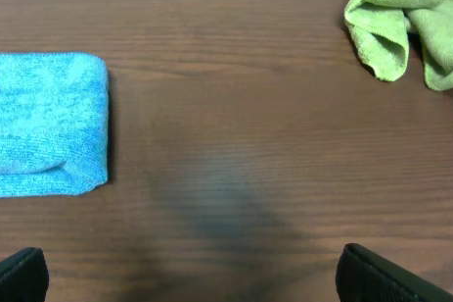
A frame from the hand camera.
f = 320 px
[request] Work out how far left or right the light green cloth near (448,5) is from the claw. (Unit: mm)
[reply] Estimate: 257 millimeters right.
[request] What's the approach distance from the fingertips to the blue cloth near (6,141), in mm?
[reply] Close to 121 millimeters.
[request] how far in front of the tool tip is the light green cloth near (448,5), along the approach
(Unit: mm)
[reply] Close to 269 millimeters.
[request] Must the end effector translate rightward to align with the blue cloth near (6,141)? Return a boolean.
[reply] false
[request] Up or down from the gripper's aim in the wrist cam: how far to the light green cloth near (448,5), in mm?
[reply] Roughly 62 millimeters up.
